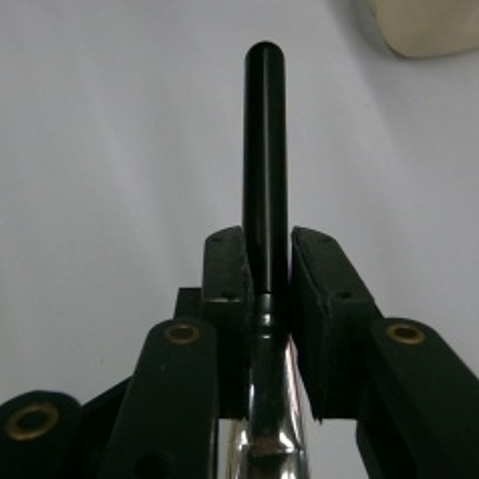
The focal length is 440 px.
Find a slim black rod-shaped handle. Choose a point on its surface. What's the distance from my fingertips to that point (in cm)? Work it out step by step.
Where the fingertips would meet: pixel (263, 262), depth: about 11.2 cm
Slim black rod-shaped handle: pixel (262, 218), depth: about 9.1 cm
Forward = object depth - fingertip depth = 9.1 - 11.2 = -2.1 cm
Right of the fingertips: about -0.2 cm
Down from the fingertips: about -1.0 cm
Straight-line distance = sqrt(forward^2 + right^2 + down^2) = sqrt((-2.1)^2 + (-0.2)^2 + (-1.0)^2) = 2.3 cm
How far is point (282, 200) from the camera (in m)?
0.093
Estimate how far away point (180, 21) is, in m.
0.245
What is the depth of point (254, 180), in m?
0.093
